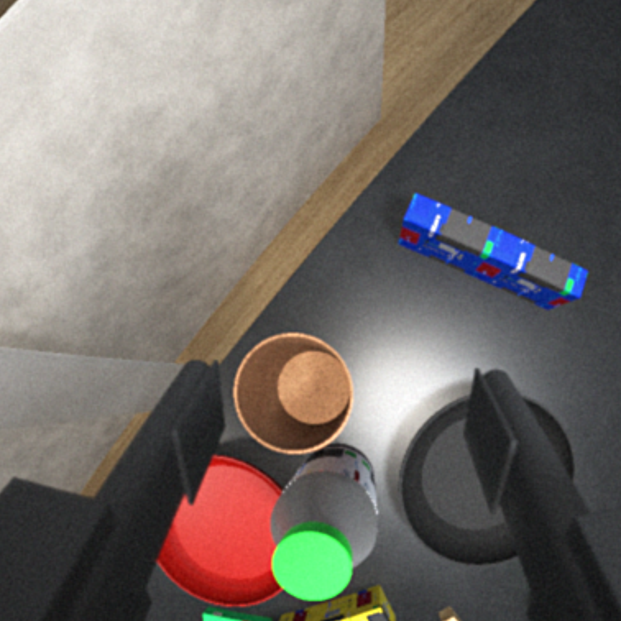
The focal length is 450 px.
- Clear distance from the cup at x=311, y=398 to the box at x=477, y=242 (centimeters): 9
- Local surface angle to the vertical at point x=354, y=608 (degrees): 1
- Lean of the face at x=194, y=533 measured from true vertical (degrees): 90
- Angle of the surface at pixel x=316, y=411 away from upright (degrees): 90
